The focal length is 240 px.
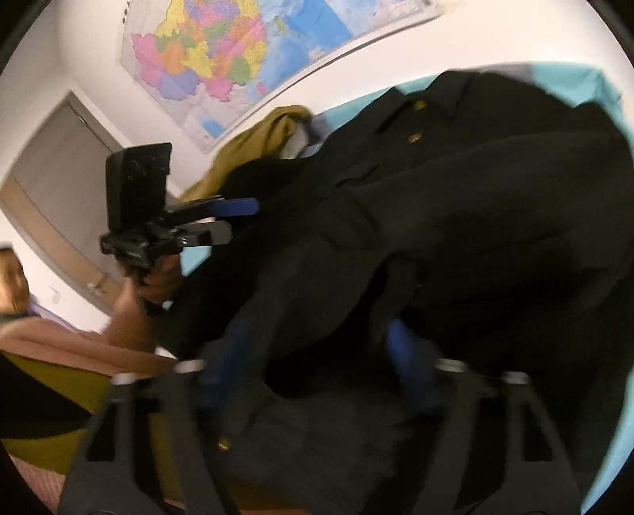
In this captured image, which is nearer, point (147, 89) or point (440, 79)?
point (440, 79)

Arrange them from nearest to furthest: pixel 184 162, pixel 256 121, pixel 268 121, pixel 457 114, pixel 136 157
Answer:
pixel 136 157 → pixel 457 114 → pixel 268 121 → pixel 256 121 → pixel 184 162

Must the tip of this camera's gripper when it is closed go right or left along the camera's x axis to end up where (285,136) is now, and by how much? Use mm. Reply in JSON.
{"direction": "left", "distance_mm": 65}

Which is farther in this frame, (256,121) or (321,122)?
(256,121)

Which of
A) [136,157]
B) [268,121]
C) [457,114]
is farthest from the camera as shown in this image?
[268,121]

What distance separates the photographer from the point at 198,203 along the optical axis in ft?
0.892

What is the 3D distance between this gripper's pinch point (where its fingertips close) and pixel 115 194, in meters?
0.232

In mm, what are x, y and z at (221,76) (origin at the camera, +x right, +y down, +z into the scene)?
(-258, -479, 487)

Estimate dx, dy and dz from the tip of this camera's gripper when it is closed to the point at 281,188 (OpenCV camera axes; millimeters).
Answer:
(-60, -146, 261)

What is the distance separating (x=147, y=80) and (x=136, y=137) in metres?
0.727

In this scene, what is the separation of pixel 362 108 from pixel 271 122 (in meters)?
0.185

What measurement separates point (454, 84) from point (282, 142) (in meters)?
0.323

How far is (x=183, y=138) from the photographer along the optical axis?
2.874ft

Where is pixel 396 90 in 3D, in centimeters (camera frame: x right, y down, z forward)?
(12.3, -25.8, 30.6)

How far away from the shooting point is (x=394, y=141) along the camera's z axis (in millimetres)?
278

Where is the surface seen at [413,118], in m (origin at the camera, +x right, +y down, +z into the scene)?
(0.128, -0.183, 0.272)

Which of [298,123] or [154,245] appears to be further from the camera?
[298,123]

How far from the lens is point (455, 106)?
0.222 m

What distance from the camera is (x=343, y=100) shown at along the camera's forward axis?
43.9 centimetres

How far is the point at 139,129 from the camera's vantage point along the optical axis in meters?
0.983

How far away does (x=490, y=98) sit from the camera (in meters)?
0.182

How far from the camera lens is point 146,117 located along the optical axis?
0.833m

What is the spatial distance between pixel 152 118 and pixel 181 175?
506mm

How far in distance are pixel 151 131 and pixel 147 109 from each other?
21.3cm

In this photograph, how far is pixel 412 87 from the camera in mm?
331

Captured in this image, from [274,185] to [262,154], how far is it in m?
0.079
